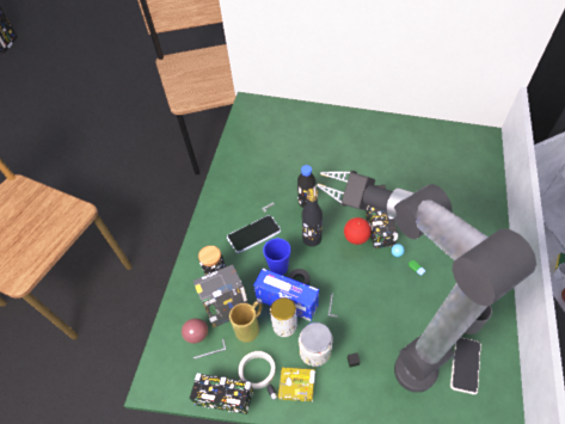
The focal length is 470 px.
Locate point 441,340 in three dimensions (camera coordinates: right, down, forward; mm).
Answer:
(325, 266, 922)

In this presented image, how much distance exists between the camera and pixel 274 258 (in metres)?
1.416

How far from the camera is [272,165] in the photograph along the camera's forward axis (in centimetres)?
165.5

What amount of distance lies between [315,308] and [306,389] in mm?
234

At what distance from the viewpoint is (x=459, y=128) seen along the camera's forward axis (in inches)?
68.03

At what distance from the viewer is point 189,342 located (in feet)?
4.148

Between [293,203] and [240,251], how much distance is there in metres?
0.241

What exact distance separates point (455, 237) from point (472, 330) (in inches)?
22.73

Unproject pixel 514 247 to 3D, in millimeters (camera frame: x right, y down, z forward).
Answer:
(353, 54, 676)

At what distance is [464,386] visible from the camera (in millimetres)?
1167

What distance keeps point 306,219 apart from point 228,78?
1324 millimetres

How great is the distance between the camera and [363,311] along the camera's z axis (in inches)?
51.97

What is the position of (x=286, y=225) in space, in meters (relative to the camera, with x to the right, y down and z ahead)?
(0.013, 0.043, 1.508)

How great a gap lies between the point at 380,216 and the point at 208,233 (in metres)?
0.533

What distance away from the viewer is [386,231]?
1.394 m

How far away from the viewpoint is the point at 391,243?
55.99 inches

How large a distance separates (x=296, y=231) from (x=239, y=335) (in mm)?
390

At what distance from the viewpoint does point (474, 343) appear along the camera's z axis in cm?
123.3
